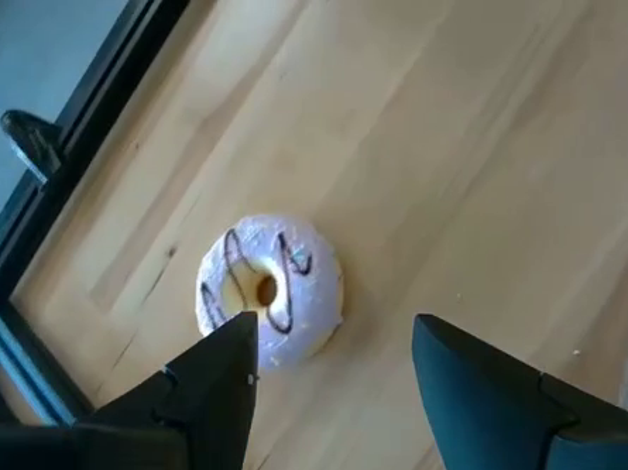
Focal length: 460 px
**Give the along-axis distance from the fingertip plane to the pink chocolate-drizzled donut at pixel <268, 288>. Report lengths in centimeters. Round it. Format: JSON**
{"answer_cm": 14}

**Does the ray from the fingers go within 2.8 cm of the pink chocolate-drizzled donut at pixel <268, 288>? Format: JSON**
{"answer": false}

